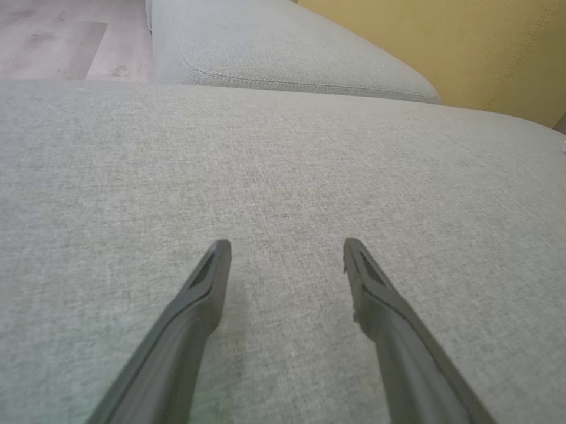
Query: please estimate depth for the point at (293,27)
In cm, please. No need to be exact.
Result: 63 cm
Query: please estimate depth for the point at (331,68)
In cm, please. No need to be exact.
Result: 52 cm
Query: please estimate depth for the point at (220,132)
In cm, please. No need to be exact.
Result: 19 cm
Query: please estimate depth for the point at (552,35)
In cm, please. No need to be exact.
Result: 51 cm
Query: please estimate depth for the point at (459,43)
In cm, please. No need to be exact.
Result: 62 cm
